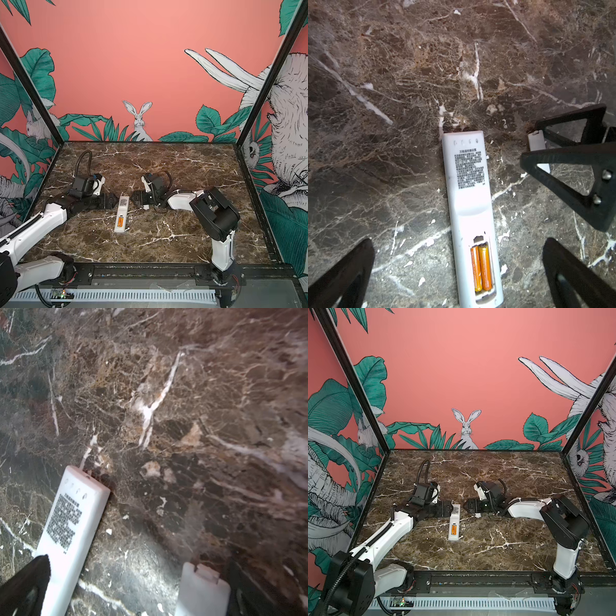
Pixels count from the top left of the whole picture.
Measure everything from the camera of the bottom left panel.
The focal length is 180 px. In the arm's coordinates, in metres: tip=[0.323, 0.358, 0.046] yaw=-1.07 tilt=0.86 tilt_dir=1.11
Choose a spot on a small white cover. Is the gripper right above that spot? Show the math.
Small white cover: pixel (202, 593)
Spot straight below the gripper: (159, 551)
Error right in the image ≈ 0.028 m
Error up in the image ≈ -0.016 m
Image right, in the arm's axes = (cos(yaw), sin(yaw)) = (cos(-1.07), sin(-1.07)) = (0.480, -0.877)
Image up, in the arm's axes = (-sin(yaw), cos(yaw)) = (0.877, 0.480)
Move = error right × image right + error up × image up = 0.028 × (0.480, -0.877) + (-0.016) × (0.877, 0.480) = (-0.001, -0.032) m
New position = tip + move = (0.323, 0.358) + (-0.001, -0.032) = (0.322, 0.326) m
Length of the move = √((-0.001)² + (-0.032)²) = 0.032 m
Lined up (within 0.02 m)? 0.032 ≥ 0.02, so no
